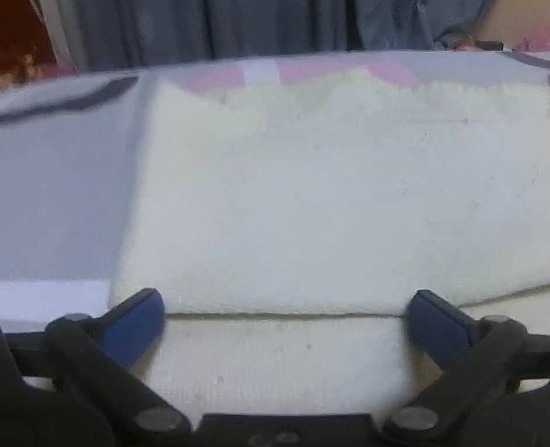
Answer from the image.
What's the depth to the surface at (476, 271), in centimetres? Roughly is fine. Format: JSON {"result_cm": 16}
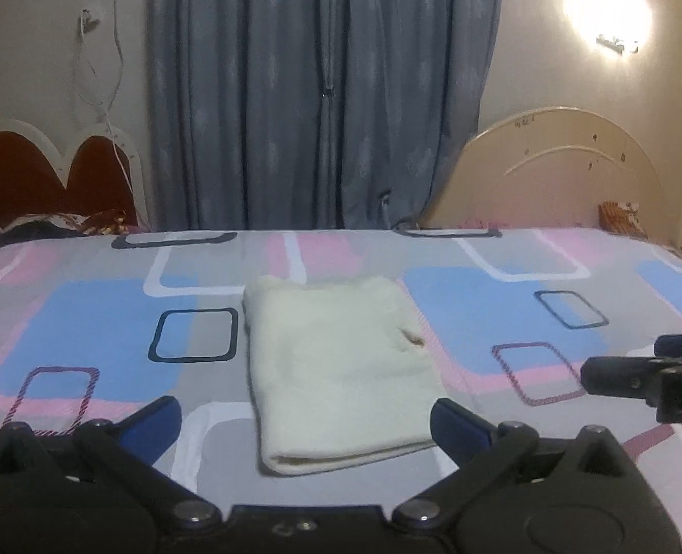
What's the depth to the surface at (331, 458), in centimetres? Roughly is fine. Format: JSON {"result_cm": 28}
